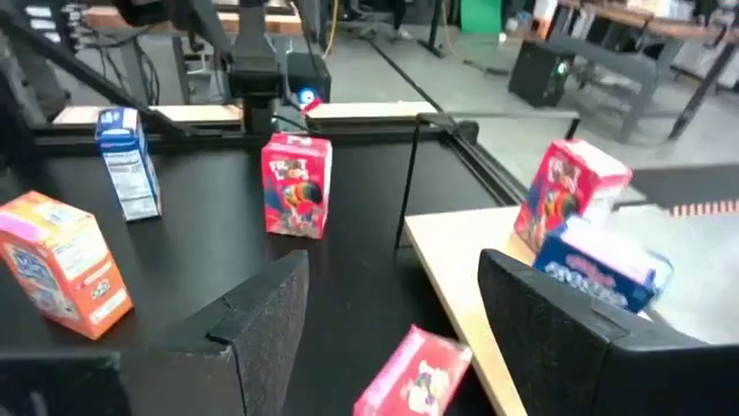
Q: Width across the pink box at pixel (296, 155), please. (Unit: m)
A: 0.078 m
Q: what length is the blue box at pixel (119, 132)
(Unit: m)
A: 0.136 m
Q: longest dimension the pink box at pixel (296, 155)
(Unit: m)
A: 0.127 m
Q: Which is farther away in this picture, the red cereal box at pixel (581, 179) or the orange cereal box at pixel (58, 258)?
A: the red cereal box
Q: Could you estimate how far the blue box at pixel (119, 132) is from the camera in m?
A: 0.413 m
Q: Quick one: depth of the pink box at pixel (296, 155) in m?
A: 0.421 m
